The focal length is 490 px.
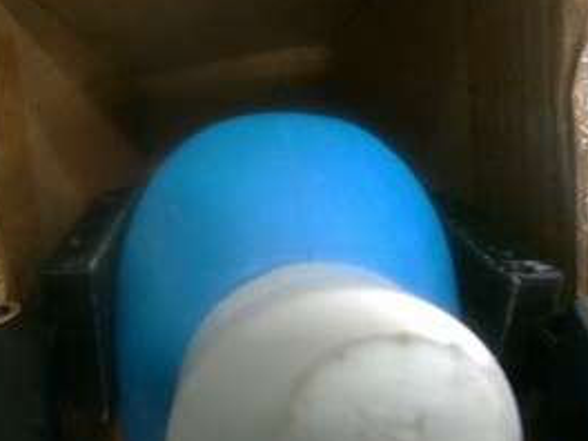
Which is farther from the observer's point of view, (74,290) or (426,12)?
(426,12)

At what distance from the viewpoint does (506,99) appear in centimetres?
9.8

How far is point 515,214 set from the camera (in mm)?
86

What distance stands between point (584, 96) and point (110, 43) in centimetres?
13.5

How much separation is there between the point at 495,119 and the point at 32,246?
92 millimetres

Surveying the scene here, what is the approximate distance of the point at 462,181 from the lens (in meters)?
0.101

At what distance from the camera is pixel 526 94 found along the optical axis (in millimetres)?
92

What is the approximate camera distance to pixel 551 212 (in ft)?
0.250

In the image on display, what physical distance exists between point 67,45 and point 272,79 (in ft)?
0.391

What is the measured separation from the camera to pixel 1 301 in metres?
0.067

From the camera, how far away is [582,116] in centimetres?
8.0

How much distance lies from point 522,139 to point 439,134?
0.075 ft

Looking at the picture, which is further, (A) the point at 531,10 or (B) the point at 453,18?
(B) the point at 453,18

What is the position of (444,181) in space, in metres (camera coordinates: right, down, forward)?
(0.034, -0.009, 0.116)

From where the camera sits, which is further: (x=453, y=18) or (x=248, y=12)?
(x=248, y=12)

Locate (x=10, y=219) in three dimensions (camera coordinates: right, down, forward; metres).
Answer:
(-0.044, 0.000, 0.070)

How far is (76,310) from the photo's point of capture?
68 millimetres
